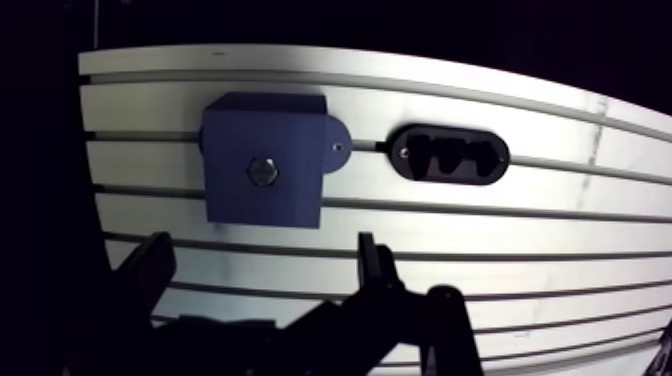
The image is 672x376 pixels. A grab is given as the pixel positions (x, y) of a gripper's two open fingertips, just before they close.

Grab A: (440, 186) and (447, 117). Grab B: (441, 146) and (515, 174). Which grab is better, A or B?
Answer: A

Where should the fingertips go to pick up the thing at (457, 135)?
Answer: [[457, 115], [457, 196]]

